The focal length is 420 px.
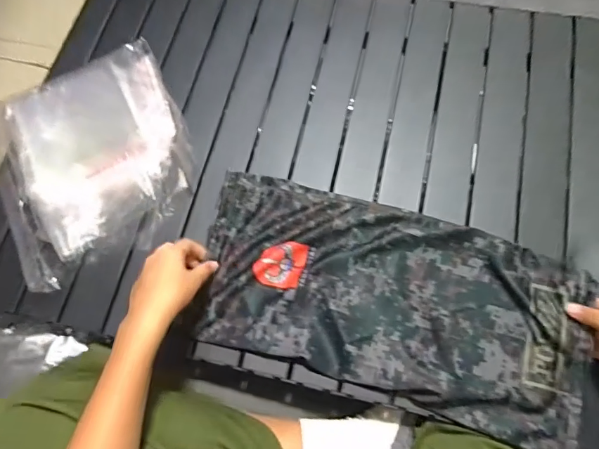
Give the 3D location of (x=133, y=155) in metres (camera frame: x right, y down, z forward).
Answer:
(-0.222, -0.091, 0.559)

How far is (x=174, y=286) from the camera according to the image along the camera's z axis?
421 mm

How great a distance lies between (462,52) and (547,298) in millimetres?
370

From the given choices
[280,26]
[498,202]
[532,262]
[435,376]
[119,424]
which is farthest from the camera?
[280,26]

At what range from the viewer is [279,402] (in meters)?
0.52

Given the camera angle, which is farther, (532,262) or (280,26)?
(280,26)

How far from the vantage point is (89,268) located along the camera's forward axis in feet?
1.73

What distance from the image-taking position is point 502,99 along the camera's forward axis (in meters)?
0.59

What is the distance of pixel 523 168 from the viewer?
1.809 feet

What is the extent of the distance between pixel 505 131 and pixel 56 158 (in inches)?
23.77

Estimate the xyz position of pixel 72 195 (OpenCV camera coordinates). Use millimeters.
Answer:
(-297, -37, 543)

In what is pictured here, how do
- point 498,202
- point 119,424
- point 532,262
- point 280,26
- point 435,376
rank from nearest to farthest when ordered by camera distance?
point 119,424 < point 435,376 < point 532,262 < point 498,202 < point 280,26

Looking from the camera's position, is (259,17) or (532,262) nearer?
(532,262)

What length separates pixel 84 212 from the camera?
1.781 ft

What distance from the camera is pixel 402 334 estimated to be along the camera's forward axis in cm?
47.2

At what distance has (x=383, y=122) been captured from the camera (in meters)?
0.58

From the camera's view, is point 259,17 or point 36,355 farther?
point 259,17

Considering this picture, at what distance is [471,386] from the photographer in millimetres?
436

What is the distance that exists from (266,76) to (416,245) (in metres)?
0.33

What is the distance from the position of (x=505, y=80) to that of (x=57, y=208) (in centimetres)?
63.5

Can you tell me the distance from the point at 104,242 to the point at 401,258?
1.238 ft

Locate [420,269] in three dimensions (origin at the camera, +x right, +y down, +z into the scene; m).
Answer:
(0.144, 0.055, 0.496)

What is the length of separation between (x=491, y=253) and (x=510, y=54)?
315 millimetres
